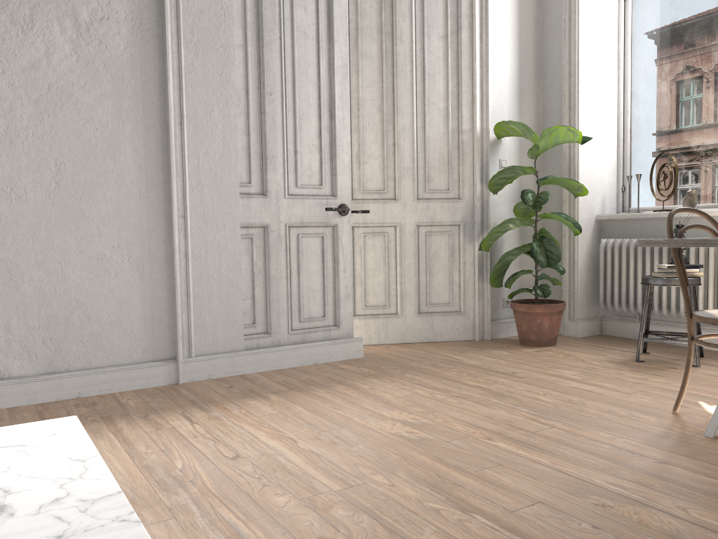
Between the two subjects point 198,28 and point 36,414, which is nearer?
point 36,414

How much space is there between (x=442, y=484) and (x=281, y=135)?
249cm

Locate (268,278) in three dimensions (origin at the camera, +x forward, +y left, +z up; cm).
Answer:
(384, 56, -3)

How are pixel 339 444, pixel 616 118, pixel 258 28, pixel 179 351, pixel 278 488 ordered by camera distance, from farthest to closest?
pixel 616 118 → pixel 258 28 → pixel 179 351 → pixel 339 444 → pixel 278 488

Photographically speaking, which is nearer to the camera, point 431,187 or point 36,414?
point 36,414

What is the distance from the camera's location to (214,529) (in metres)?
1.75

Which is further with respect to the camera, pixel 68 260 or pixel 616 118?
pixel 616 118

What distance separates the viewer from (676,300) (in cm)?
426

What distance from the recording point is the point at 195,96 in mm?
3525

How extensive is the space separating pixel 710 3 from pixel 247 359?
398 centimetres

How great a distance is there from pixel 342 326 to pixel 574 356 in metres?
1.53

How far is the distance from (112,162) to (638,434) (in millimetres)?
2846

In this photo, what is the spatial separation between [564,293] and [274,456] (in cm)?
322

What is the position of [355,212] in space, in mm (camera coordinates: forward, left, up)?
(4465, 28, 449)

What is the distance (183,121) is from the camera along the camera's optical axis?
3.48 meters

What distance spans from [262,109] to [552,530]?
291cm

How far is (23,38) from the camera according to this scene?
3.07m

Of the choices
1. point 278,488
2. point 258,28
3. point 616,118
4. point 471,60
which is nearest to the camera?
point 278,488

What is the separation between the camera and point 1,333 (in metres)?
3.07

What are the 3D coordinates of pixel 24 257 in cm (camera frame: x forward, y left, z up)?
(311, 167, 9)

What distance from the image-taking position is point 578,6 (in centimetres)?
465

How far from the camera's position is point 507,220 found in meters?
4.42

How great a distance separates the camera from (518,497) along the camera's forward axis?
6.29ft
